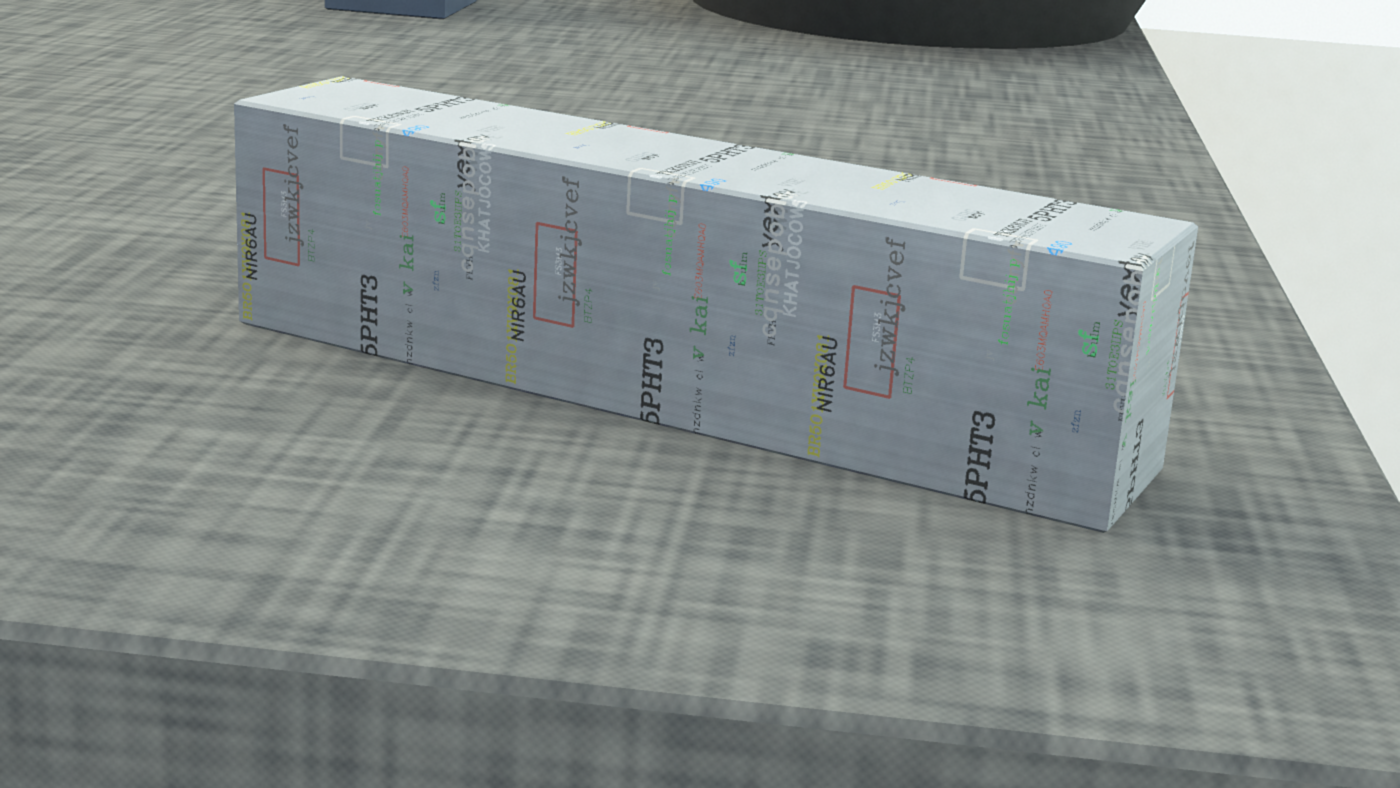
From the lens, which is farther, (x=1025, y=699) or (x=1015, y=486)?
(x=1015, y=486)

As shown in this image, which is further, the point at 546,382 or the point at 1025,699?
the point at 546,382

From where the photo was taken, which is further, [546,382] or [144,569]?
[546,382]

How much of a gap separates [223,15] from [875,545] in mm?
517

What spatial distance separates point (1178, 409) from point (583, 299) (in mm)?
124

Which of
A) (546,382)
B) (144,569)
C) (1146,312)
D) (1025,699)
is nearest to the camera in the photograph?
(1025,699)

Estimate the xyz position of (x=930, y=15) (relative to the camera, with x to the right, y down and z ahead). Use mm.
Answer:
(91, -149, 782)

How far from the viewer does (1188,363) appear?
43.2 centimetres

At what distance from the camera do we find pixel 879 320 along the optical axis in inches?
13.76

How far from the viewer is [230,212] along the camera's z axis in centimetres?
50.3

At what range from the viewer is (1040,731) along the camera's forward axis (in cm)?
27.5

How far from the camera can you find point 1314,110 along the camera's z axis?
13.762ft

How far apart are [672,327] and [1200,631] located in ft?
0.375

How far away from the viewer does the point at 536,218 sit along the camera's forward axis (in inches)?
14.86

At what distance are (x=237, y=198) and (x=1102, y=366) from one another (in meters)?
0.184

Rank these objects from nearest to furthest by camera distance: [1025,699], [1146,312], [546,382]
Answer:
1. [1025,699]
2. [1146,312]
3. [546,382]

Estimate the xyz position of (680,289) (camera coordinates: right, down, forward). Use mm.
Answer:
(-4, -19, 367)

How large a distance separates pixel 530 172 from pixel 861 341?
0.072 meters

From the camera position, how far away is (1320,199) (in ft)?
11.267

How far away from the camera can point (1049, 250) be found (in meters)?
0.332

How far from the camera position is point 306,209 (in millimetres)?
403

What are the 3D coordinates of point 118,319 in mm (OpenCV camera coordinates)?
(-122, -16, 419)

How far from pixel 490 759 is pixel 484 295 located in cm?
12.7
